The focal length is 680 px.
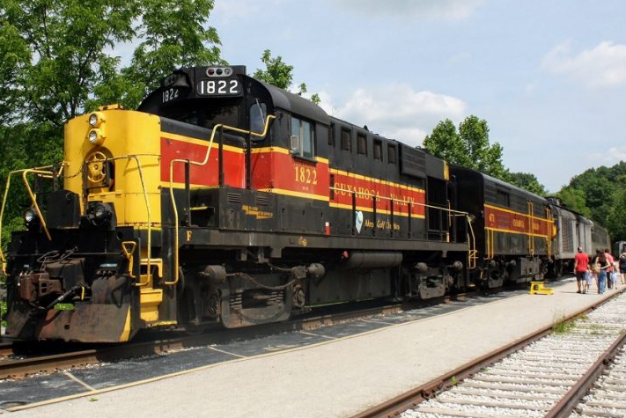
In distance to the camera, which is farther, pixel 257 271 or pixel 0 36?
pixel 0 36

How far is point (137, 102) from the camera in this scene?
20.4m

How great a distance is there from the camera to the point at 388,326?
1263 cm

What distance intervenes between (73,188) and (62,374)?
9.83 ft

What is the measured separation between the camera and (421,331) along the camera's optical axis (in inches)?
476

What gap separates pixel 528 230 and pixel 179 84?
1865cm

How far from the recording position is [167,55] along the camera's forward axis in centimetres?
2172

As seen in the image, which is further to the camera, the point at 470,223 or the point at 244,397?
the point at 470,223

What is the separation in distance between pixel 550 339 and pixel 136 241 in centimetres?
716

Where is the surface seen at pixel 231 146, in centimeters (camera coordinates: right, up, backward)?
(-129, 100, -1070)

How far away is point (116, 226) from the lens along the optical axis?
8.94 metres

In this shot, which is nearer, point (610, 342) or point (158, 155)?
point (158, 155)

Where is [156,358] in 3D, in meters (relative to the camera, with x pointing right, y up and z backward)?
(-2.10, -2.00, -9.01)

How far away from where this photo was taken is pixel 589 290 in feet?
81.5

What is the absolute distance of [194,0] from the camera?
23258mm

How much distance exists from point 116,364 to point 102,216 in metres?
1.92

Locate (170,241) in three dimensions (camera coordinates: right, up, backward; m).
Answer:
(-1.90, -0.43, -8.91)

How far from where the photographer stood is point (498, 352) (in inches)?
374

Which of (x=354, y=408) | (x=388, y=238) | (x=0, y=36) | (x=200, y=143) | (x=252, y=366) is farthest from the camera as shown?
(x=0, y=36)

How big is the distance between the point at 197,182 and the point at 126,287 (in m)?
2.37

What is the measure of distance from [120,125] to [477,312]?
966 centimetres

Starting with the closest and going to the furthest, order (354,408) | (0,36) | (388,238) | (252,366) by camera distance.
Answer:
1. (354,408)
2. (252,366)
3. (388,238)
4. (0,36)

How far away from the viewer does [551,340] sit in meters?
11.6
